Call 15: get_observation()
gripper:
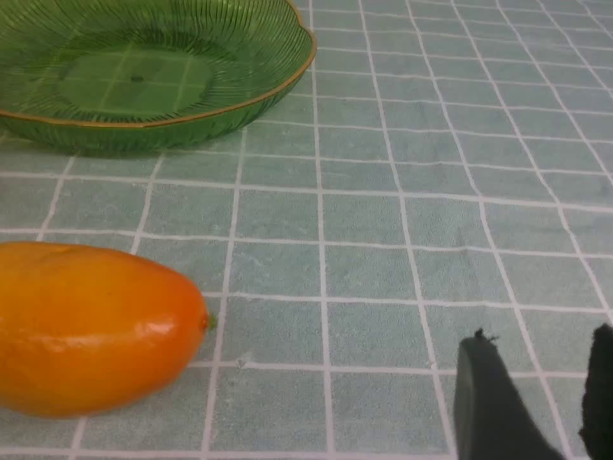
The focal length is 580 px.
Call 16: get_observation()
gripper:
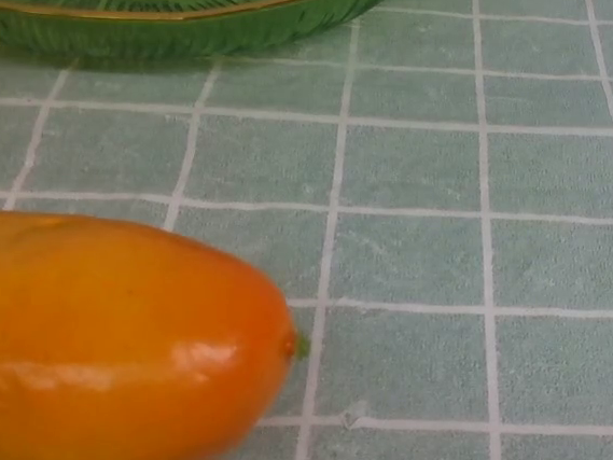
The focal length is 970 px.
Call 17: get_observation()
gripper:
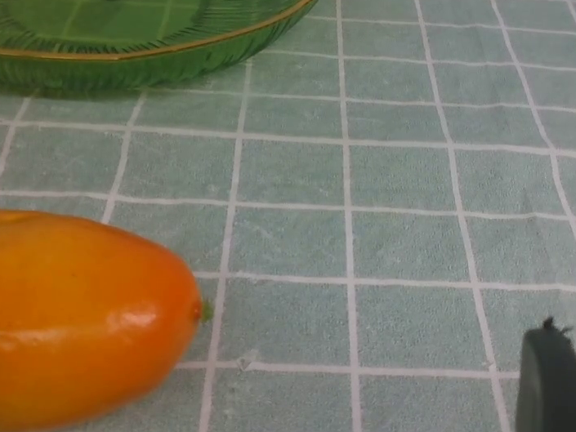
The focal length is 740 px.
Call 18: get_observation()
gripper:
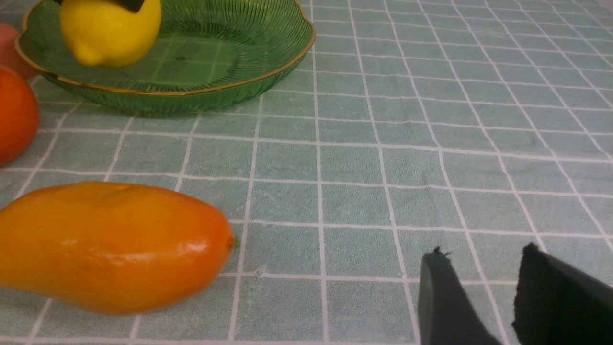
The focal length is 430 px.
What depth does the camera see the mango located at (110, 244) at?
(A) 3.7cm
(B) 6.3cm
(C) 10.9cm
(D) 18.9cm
D

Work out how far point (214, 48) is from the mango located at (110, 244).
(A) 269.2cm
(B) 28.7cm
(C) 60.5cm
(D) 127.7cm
B

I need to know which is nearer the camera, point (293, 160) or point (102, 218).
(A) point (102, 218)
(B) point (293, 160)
A

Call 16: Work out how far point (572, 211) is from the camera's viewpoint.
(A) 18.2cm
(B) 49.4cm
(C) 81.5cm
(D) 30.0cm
D

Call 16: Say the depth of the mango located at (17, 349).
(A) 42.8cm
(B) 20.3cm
B

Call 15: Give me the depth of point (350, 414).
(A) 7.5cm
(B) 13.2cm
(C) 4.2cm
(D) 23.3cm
D

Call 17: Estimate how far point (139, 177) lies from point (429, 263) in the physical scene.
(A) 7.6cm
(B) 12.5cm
B

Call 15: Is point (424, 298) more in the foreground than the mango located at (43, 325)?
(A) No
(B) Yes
A

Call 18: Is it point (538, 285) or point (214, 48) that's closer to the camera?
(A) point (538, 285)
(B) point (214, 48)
A

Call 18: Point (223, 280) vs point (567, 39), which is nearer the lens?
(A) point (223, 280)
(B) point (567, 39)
A

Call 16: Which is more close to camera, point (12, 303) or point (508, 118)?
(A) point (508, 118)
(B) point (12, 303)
B

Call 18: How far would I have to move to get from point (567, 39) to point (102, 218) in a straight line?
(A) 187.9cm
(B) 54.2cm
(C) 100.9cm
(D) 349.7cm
B

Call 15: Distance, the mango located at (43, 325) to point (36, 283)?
1.7cm

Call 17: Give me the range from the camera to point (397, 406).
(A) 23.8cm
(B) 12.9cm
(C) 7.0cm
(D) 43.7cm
A

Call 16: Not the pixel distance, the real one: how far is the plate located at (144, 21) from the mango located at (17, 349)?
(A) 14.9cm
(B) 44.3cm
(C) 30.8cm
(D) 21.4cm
A

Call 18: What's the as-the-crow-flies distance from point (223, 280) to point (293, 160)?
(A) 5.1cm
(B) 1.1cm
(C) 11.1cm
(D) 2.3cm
C

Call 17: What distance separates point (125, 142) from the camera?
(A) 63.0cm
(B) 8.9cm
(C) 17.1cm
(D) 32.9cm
D

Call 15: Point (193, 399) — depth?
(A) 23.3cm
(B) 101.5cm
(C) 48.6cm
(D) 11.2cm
A

